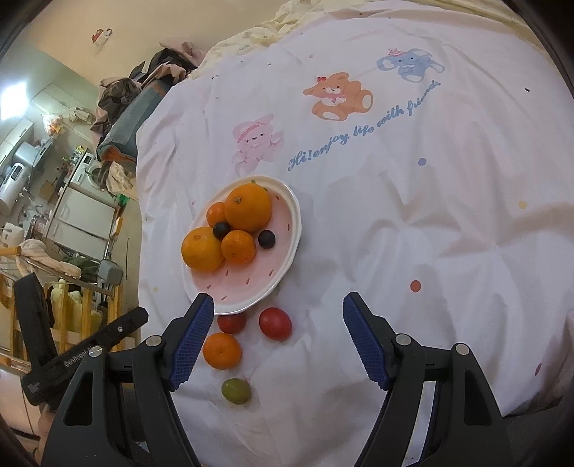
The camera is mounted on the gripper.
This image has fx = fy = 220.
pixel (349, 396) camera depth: 14.4 cm
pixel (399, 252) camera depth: 18.7 cm
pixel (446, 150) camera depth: 17.7 cm
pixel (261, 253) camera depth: 27.8 cm
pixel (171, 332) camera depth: 7.9 cm
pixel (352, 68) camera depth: 30.3 cm
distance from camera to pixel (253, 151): 35.4 cm
